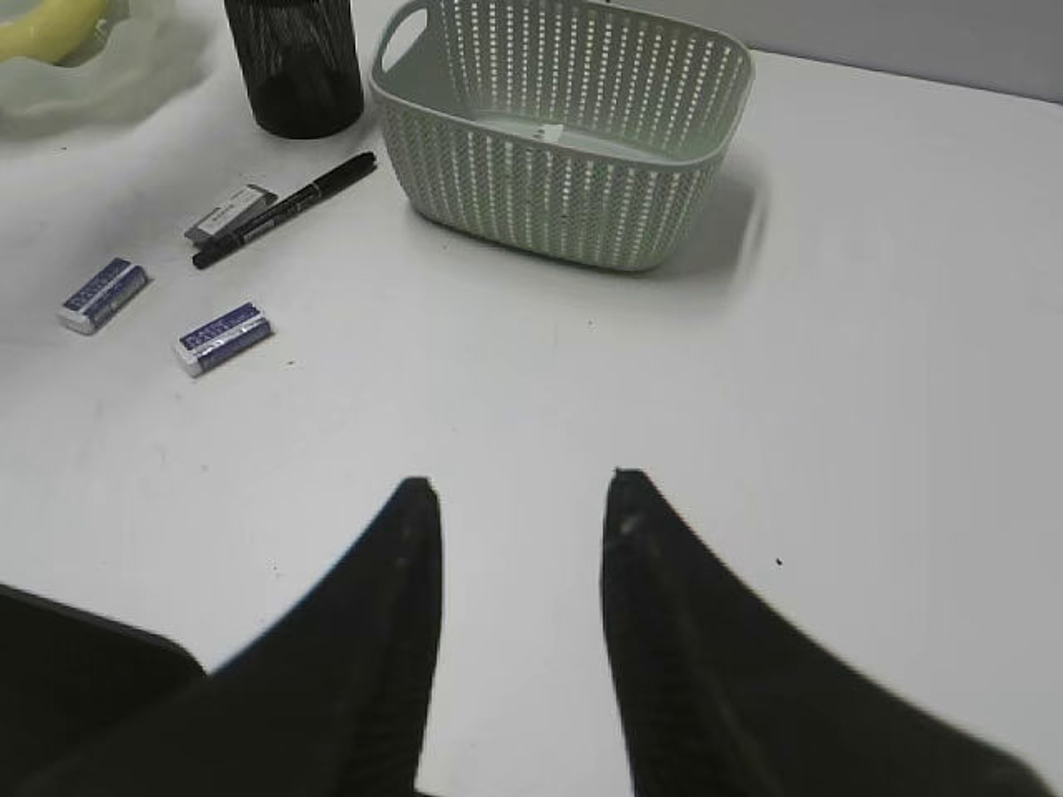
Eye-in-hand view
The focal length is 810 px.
### How wide is the eraser, so I know how far to open the claw? Answer in a sentence.
The true width of the eraser is 2.1 centimetres.

### Okay, the pen versus the basket: which one's closer to the camera? Answer in a sentence.
Of the pen and the basket, nearest the camera position is the basket.

### How far from the pen at x=281, y=210 is the eraser at x=223, y=334? Answer in a sentence.
distance from the eraser to the pen is roughly 10.7 centimetres

### Actual length of the eraser, please. Answer in a sentence.
A ruler laid along the eraser would read about 4.7 centimetres.

### please estimate depth for the eraser
Answer in a sentence.
Relative to the camera, the eraser sits at a depth of 43.1 centimetres.

